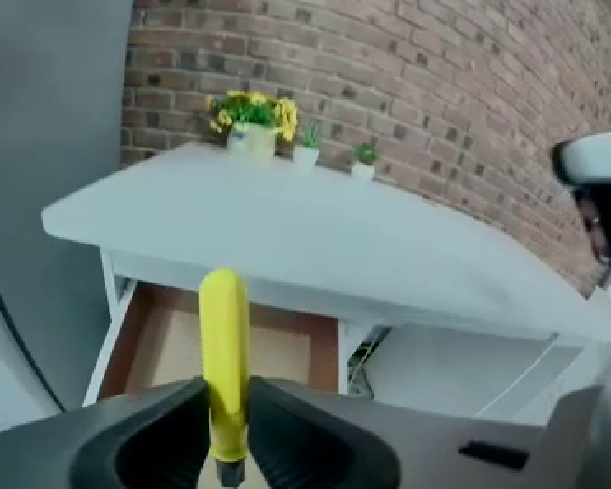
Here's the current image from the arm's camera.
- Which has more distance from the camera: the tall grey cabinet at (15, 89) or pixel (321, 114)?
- pixel (321, 114)
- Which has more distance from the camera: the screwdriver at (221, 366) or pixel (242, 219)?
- pixel (242, 219)
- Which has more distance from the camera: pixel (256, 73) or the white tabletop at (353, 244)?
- pixel (256, 73)
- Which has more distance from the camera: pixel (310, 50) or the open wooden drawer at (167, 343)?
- pixel (310, 50)
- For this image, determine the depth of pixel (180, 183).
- about 27.8 centimeters
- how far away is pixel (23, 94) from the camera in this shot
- about 16.8 centimeters
